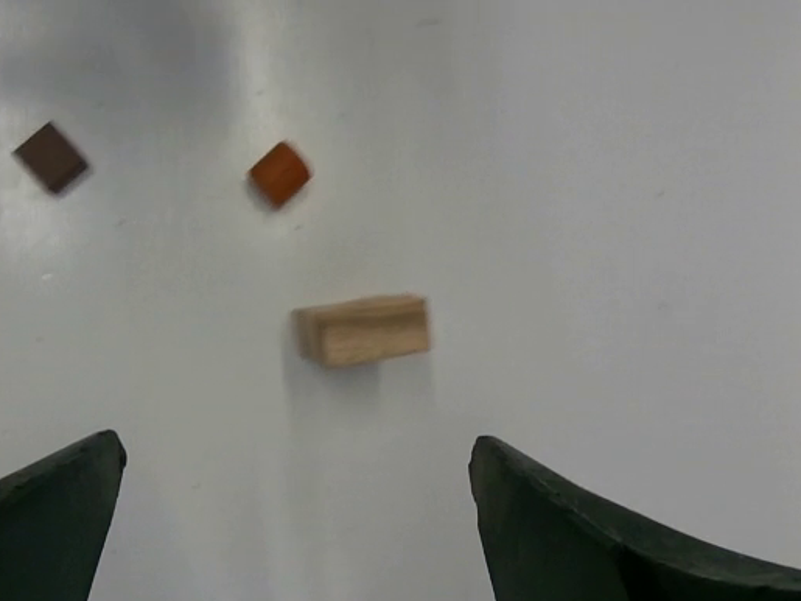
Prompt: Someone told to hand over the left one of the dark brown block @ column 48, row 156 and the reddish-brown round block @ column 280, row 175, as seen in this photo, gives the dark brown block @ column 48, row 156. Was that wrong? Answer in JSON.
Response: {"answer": "no"}

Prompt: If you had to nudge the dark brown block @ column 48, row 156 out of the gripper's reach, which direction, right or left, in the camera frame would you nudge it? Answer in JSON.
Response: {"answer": "left"}

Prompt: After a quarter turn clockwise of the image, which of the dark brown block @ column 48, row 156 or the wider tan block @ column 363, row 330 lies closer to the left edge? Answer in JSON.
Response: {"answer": "the wider tan block"}

